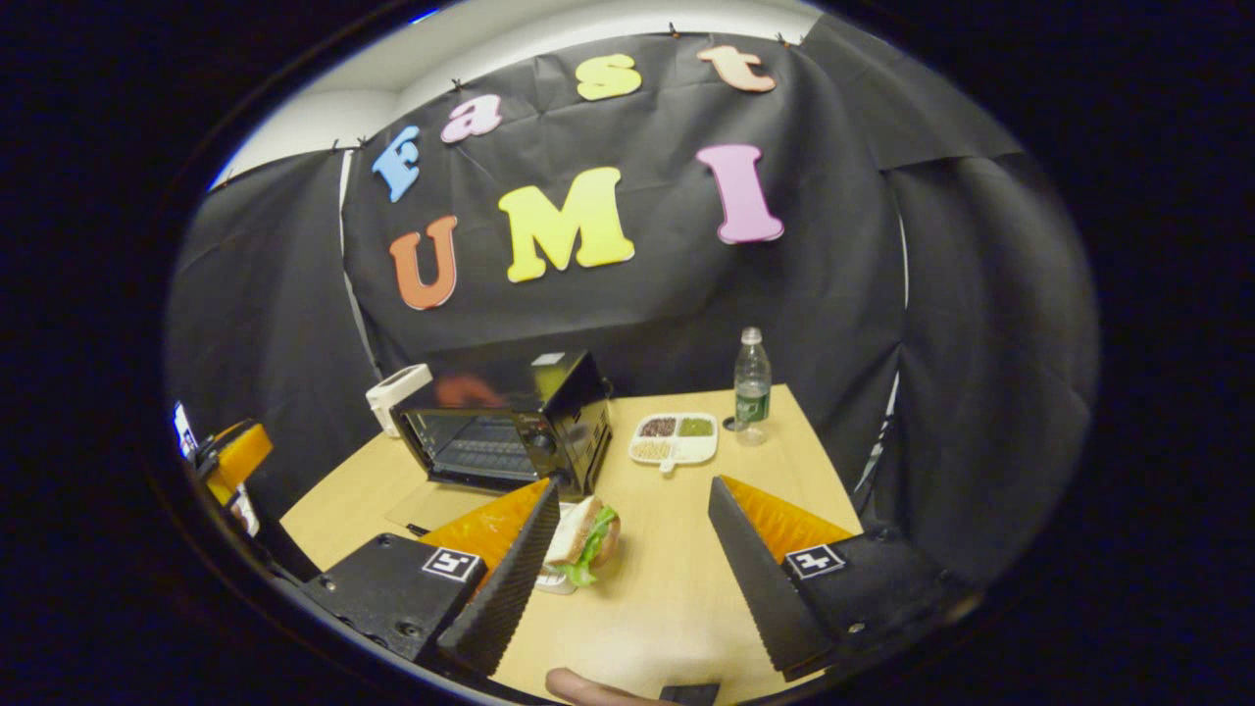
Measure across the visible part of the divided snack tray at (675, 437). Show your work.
True size ≈ 17.1 cm
Edge pixels: (629, 445), (718, 440)
Size in the image = √((718 - 629)² + (445 - 440)²) = 89 px
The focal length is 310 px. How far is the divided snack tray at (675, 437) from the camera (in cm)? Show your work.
Distance = focal length · true size / size in the image = 310 · 17.1 / 89 = 59.6 cm
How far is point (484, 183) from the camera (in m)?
0.73
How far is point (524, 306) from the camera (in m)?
0.85
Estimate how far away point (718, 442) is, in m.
0.57
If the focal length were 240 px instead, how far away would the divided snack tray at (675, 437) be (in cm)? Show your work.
Distance = focal length · true size / size in the image = 240 · 17.1 / 89 = 46.1 cm
